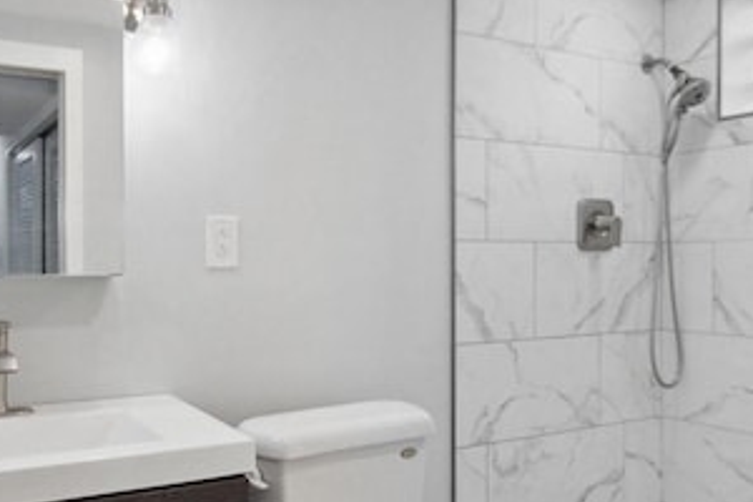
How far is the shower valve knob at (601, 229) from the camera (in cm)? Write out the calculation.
Endpoints: (598, 198), (598, 253)
Physical size ~ 18.0 cm
Size in the image = 253 - 198 = 55 px
Focal length ~ 780 px
Distance from the camera = focal length * physical size / size in the image = 780 * 18.0 / 55 = 255.3 cm
